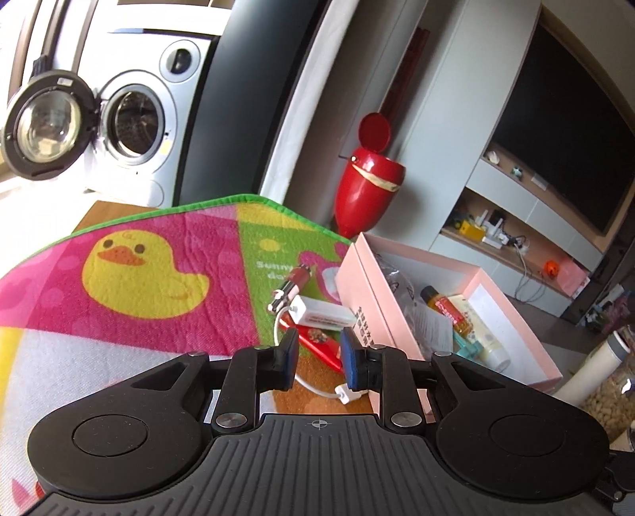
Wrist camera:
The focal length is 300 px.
What distance separates the white adapter at column 322, row 312 from the pink box at column 512, row 314?

Roughly 9.3in

Give me the range from the camera to the point at column 175, row 57.

Roughly 33.8in

Depth check: is the red car charger at column 292, row 284 in front of the point at column 287, row 128 from the camera's point of view? Write 1 for yes and 0 for no.

1

